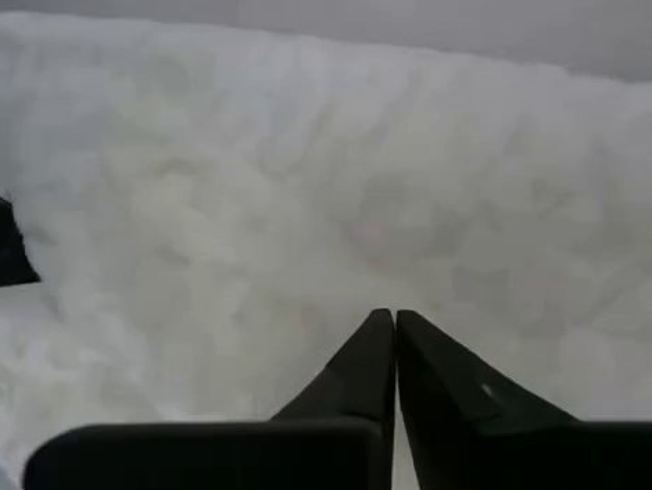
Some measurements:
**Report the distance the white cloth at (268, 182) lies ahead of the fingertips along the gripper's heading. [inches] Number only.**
2.5

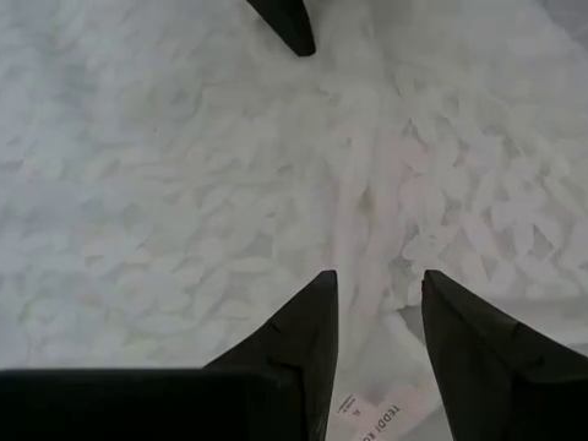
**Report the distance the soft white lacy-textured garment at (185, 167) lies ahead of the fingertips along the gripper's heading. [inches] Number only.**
4.4

